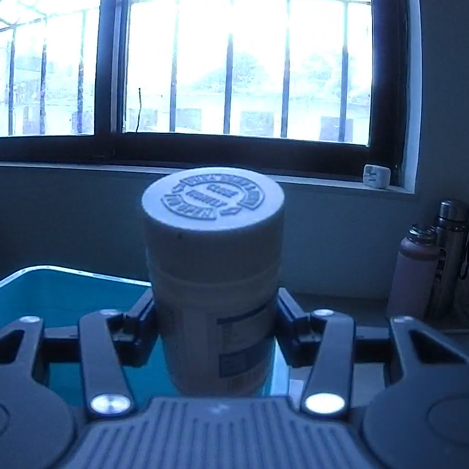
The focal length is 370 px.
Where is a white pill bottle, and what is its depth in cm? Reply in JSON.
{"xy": [215, 273], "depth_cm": 9.3}
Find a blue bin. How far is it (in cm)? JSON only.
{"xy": [35, 298], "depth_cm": 40.5}
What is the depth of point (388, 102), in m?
0.759
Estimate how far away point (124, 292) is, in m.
0.397
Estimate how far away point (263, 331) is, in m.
0.110
